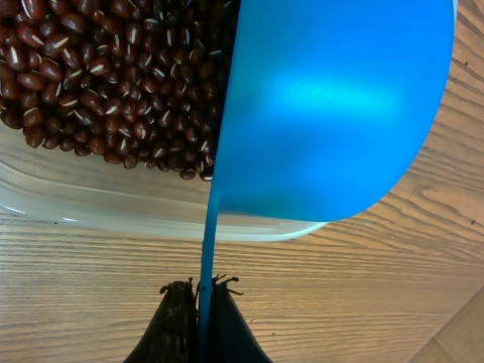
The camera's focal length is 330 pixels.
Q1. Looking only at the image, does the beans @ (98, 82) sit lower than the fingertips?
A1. No.

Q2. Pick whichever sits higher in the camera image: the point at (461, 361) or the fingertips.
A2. In the camera image, the fingertips appear higher than the point at (461, 361).

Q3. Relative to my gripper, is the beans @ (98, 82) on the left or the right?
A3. The answer is left.

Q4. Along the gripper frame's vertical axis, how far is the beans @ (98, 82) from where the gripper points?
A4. Move the gripper 5.5 cm up.

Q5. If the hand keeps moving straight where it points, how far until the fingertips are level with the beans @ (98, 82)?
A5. 4.5 cm or so.

